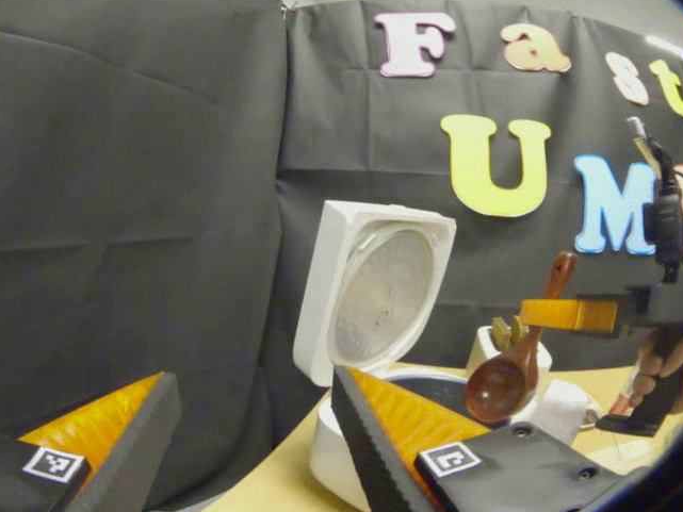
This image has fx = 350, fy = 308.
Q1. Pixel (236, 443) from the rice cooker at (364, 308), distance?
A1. 91.3 centimeters.

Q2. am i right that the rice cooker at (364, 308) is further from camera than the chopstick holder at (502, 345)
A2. No.

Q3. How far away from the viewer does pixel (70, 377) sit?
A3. 47.0 centimeters.

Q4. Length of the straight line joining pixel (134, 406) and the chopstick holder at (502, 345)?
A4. 67.4 centimeters.

